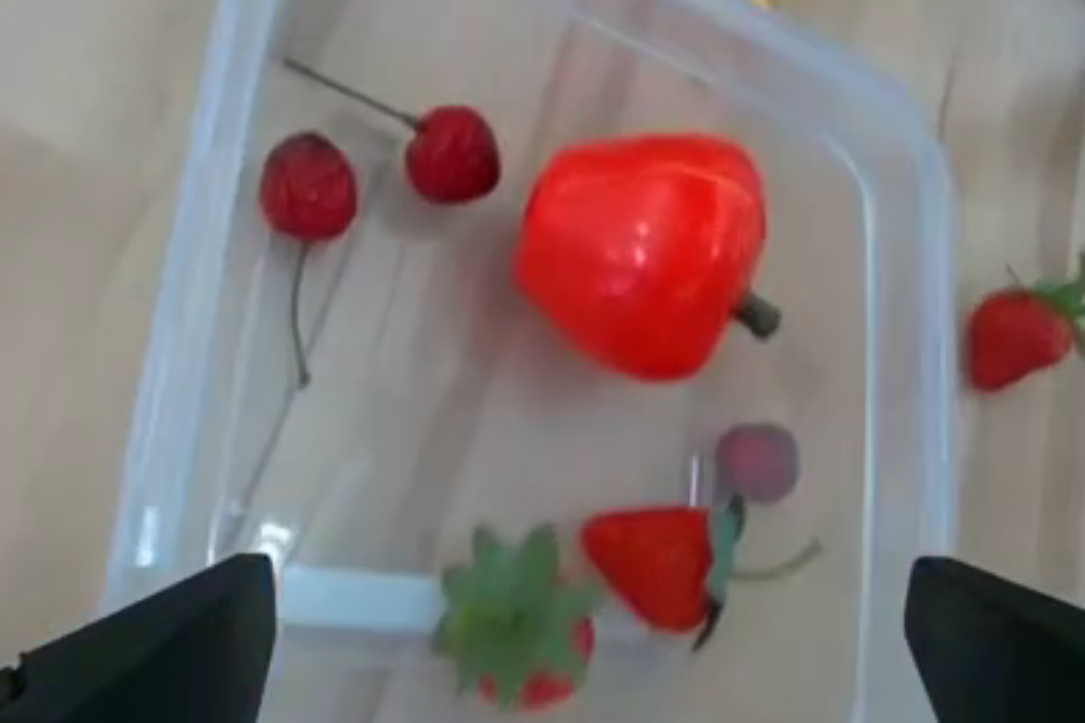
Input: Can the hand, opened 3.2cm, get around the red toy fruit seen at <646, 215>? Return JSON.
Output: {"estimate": false}
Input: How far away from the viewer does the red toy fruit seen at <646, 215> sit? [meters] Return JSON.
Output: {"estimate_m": 0.197}
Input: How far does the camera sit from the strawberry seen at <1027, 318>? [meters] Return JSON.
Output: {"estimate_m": 0.300}
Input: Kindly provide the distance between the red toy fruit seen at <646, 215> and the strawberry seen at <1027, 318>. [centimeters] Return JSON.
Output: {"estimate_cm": 17.7}
